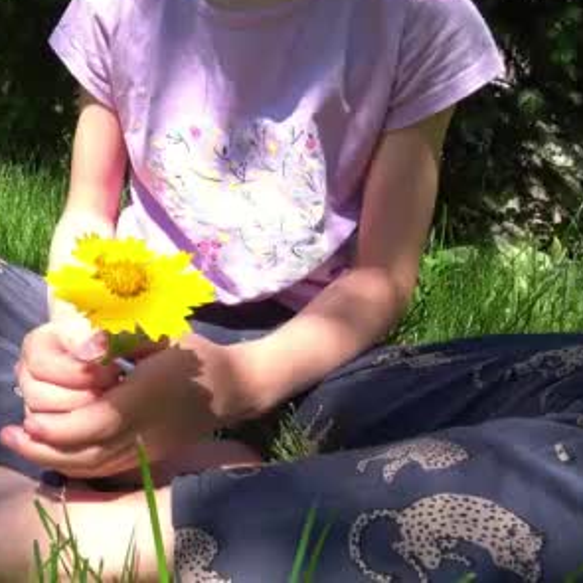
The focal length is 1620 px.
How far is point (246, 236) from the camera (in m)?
1.174
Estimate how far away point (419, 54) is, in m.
1.178
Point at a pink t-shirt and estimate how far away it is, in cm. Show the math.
Location: (265, 101)
Opposite edges: (127, 141), (491, 38)
Size in pixels = √((491 − 127)² + (141 − 38)²) = 378 px
Physical size ≈ 28.0 cm
Depth = focal length × physical size / size in pixels = 1620 × 28.0 / 378 = 120.0 cm
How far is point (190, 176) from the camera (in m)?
1.202
